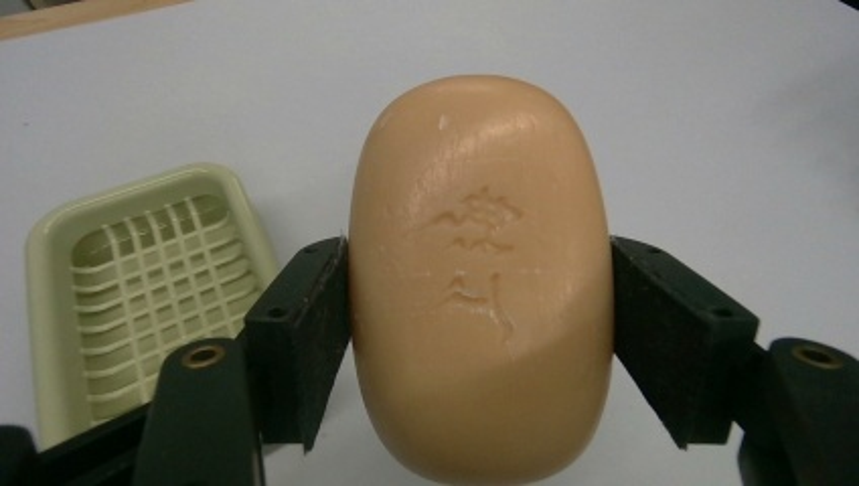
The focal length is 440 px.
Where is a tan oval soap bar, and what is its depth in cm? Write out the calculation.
Pixel: (481, 256)
Opposite edges: (350, 285), (609, 275)
Size in pixels = sqrt((609 - 350)^2 + (285 - 275)^2) = 259 px
Real size ≈ 5.2 cm
Distance from the camera = focal length * real size / size in pixels = 440 * 5.2 / 259 = 8.8 cm
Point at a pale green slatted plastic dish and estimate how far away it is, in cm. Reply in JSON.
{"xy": [152, 266], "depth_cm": 19.0}
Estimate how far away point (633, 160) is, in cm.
26.0
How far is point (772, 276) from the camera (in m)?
0.222
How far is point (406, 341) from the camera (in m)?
0.082
